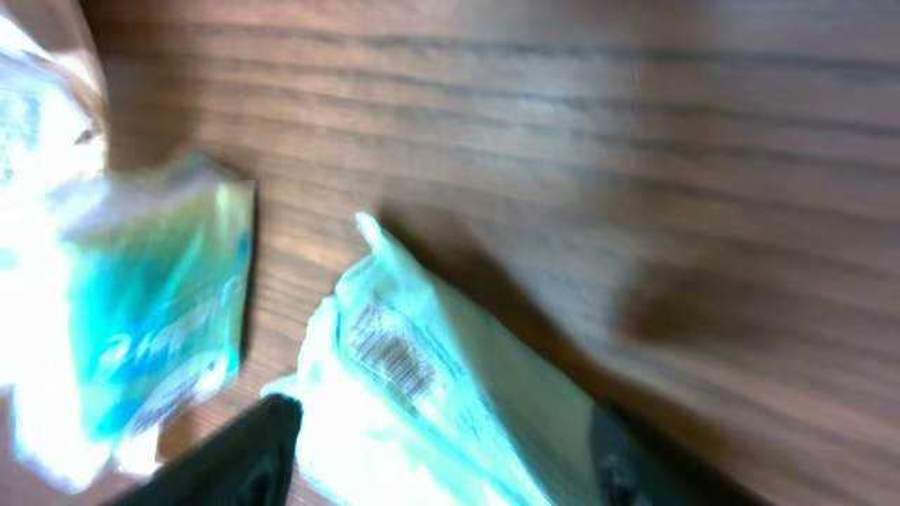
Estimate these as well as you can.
1. hmm, the crinkly teal plastic packet located at 123,293... left of my hand or right?
Left.
2. Looking down the gripper's axis, how far ahead of the tips is the crinkly teal plastic packet located at 123,293?
About 1.3 cm.
3. From the gripper's perspective, how far above or below its aim is the crinkly teal plastic packet located at 123,293?
Up 2.2 cm.
